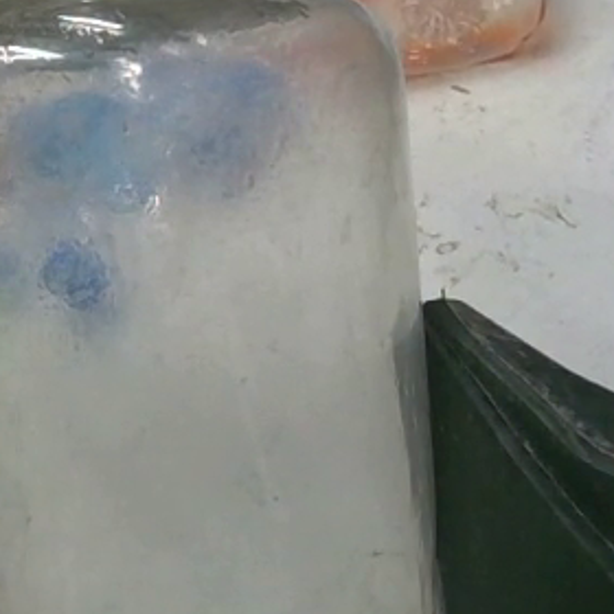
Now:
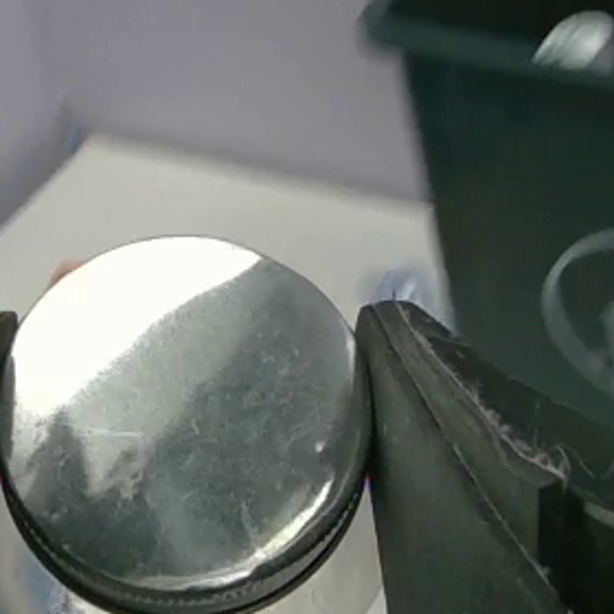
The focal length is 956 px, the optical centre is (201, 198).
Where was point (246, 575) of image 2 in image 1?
moved
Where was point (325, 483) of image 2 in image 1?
moved
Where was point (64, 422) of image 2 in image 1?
moved
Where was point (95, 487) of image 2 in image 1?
moved
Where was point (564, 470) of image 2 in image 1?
on the gripper
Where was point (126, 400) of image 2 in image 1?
out of view
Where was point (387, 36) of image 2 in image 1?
out of view
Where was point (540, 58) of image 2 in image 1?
out of view
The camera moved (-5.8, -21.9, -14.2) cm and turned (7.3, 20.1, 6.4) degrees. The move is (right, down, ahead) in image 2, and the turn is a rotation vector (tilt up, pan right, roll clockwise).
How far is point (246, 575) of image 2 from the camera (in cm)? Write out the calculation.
Match in image 1: it moved, so can't triangulate
Estimated depth ≈ 11.1 cm
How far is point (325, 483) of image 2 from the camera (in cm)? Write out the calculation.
Match in image 1: it moved, so can't triangulate
Estimated depth ≈ 11.6 cm
